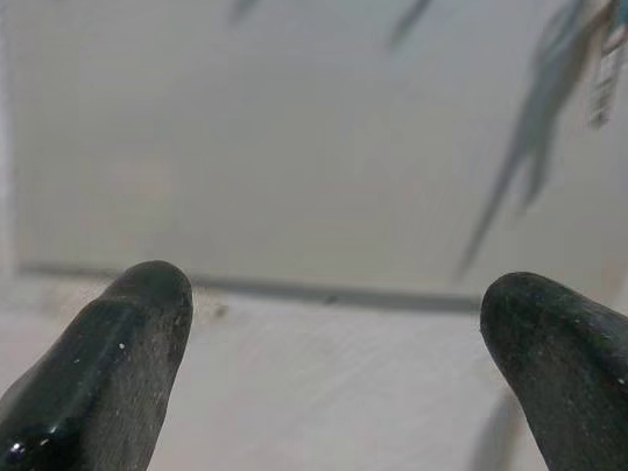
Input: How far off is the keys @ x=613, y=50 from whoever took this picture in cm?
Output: 21.1
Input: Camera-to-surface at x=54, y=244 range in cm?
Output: 21.5
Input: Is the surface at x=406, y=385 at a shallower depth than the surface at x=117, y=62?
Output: No.
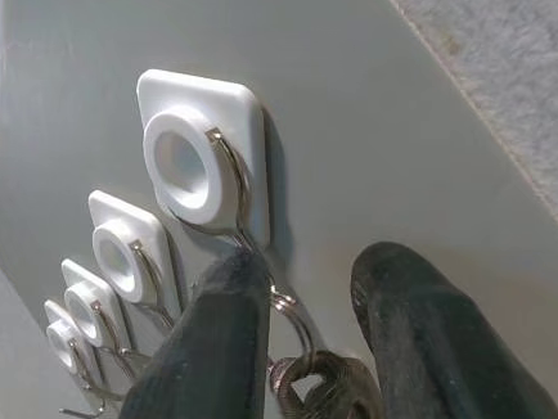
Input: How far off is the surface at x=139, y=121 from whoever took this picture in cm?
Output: 14.6
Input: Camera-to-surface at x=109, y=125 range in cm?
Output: 15.9
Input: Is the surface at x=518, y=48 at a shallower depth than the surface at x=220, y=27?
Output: Yes.
